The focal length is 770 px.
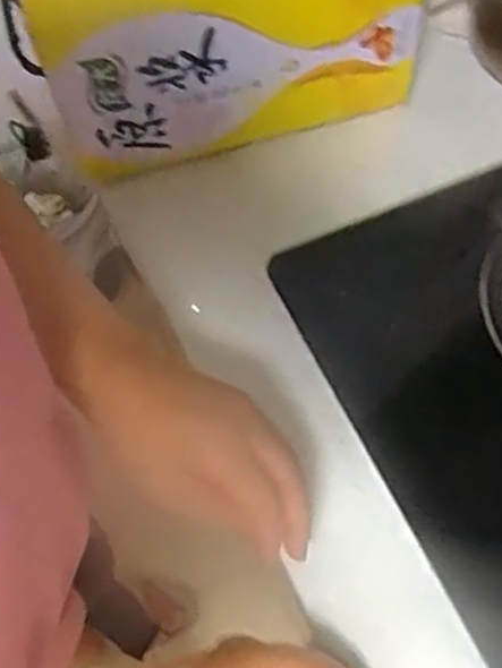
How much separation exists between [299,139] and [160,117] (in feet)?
0.426

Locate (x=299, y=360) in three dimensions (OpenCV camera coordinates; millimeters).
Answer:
(36, 19, 565)

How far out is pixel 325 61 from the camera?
0.601 m

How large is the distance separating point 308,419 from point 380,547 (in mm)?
101

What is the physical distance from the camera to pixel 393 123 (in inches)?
26.68

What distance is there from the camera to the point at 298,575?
1.597ft

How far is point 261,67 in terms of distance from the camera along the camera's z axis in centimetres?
59.4

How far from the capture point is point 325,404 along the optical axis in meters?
0.546

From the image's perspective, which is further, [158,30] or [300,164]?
[300,164]

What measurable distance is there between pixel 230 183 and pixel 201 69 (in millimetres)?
100

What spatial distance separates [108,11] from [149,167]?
142 millimetres

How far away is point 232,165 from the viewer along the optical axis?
0.655 m

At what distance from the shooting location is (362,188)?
635 mm

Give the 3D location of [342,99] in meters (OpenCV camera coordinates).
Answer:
(0.078, -0.198, 0.650)

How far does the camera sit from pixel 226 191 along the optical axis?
2.103 feet

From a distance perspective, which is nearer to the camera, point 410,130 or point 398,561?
point 398,561

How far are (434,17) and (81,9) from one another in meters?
0.364

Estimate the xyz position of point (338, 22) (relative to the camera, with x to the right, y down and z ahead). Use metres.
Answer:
(0.066, -0.234, 0.577)

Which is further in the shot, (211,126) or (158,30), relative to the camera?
(211,126)

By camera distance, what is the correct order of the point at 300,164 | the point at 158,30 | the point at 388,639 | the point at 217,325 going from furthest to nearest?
the point at 300,164
the point at 217,325
the point at 158,30
the point at 388,639

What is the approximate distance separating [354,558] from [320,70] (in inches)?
14.73

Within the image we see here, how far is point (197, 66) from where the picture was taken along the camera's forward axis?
573 millimetres

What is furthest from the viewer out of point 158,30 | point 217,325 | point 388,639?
point 217,325
